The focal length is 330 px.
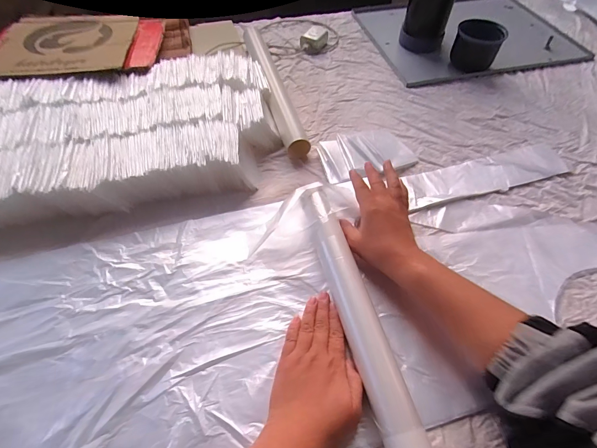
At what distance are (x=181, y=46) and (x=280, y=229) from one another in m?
0.476

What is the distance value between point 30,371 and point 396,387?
0.366m

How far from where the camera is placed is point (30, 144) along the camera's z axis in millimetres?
452

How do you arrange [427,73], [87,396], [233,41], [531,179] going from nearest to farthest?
1. [87,396]
2. [531,179]
3. [427,73]
4. [233,41]

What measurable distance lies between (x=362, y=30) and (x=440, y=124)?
0.359 meters

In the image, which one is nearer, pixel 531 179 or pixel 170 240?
pixel 170 240

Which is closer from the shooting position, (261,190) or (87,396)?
(87,396)

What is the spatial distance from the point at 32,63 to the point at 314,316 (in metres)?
0.627

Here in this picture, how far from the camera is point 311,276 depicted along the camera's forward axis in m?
0.411

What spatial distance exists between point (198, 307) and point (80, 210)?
0.738ft

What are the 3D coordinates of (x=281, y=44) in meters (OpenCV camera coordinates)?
(-0.038, -0.402, 0.743)

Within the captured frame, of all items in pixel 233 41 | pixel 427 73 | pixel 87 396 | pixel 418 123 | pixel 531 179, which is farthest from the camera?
pixel 233 41

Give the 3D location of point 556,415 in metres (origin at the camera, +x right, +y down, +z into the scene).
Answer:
(0.181, 0.134, 0.233)

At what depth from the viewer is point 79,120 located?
1.595 ft

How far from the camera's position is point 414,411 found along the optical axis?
11.94 inches

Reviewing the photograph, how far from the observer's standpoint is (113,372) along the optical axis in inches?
13.51

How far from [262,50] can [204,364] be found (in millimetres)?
589

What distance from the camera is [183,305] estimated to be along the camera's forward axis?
0.389 m

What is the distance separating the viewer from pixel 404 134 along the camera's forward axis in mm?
569

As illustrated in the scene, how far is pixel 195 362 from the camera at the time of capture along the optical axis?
353mm

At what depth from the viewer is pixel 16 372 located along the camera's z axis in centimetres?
33.7

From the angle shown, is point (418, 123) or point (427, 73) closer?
point (418, 123)

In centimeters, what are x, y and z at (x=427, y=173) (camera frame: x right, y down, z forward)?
(20.0, -7.9, 51.7)
